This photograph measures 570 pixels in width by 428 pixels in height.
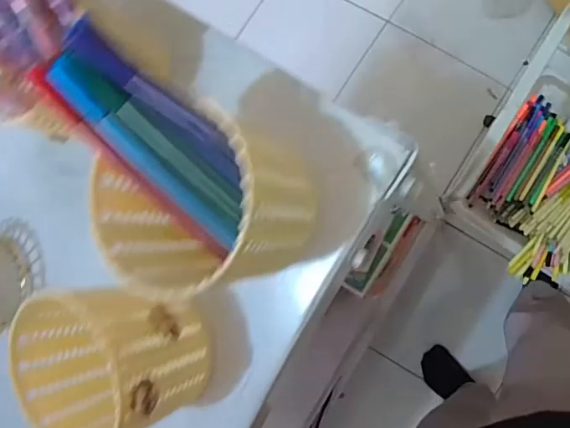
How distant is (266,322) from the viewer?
30.2 cm

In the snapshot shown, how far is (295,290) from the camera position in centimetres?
29.7

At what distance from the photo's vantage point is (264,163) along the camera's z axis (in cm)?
29.8

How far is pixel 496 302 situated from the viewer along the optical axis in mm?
1292

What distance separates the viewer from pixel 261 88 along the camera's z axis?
0.306 m

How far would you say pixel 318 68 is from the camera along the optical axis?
1.447 m

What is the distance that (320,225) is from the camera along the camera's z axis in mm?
290

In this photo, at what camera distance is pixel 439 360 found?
1229 millimetres
